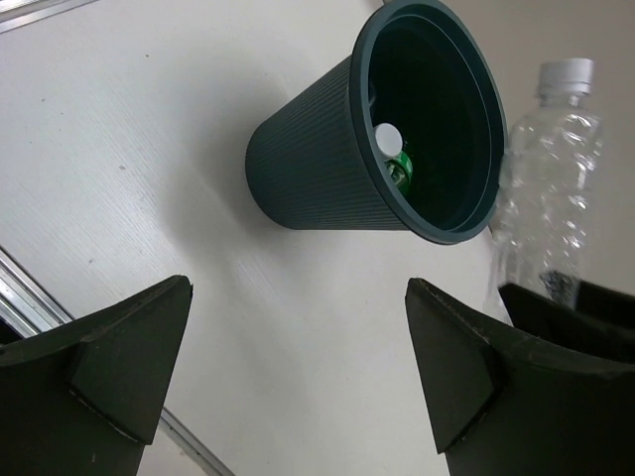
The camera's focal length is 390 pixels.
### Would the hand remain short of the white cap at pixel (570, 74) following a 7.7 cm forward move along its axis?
yes

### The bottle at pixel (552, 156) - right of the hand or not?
yes

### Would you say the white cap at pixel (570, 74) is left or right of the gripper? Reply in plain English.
My answer: right.

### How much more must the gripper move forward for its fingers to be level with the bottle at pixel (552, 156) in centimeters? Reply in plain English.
14.4 cm in the pointing direction.

